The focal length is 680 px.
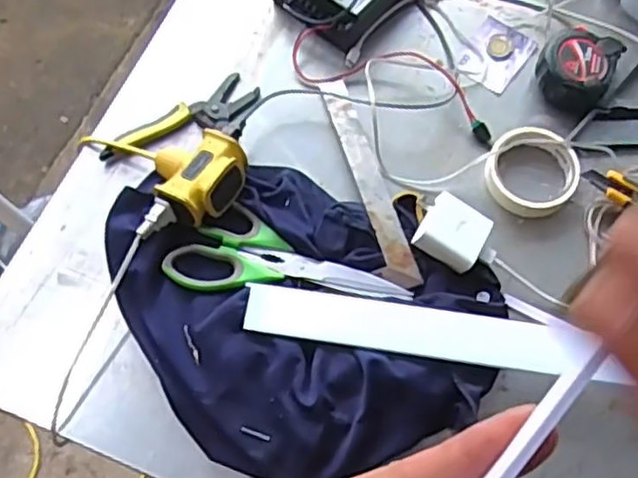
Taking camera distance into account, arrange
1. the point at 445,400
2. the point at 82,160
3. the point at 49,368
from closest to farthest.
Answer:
the point at 445,400 → the point at 49,368 → the point at 82,160

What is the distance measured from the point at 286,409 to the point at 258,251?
15.3 cm

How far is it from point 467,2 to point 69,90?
121.8cm

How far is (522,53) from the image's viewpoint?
2.458 feet

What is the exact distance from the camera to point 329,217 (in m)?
0.660

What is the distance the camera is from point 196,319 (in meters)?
0.623

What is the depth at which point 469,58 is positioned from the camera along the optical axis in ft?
2.472

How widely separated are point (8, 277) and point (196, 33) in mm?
324

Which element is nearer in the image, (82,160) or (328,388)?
(328,388)

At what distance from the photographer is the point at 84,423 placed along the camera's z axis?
2.012 ft

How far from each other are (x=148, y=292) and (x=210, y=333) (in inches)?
2.73

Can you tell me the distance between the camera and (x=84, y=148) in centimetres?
71.4

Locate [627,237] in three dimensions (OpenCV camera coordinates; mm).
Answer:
(80, 0, 171)

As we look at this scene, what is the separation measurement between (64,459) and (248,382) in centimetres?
91.3

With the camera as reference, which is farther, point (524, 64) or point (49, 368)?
point (524, 64)

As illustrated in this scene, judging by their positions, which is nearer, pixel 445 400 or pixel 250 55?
pixel 445 400

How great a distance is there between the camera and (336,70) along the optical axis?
2.455 ft

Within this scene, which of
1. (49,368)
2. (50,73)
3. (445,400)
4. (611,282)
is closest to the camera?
(611,282)

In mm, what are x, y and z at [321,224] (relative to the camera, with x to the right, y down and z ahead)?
(2, -14, 658)

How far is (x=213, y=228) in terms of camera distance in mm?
645

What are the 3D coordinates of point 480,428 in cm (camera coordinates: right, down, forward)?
(4.8, 5.6, 19.6)

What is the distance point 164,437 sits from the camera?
609mm

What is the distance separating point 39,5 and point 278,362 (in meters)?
1.509
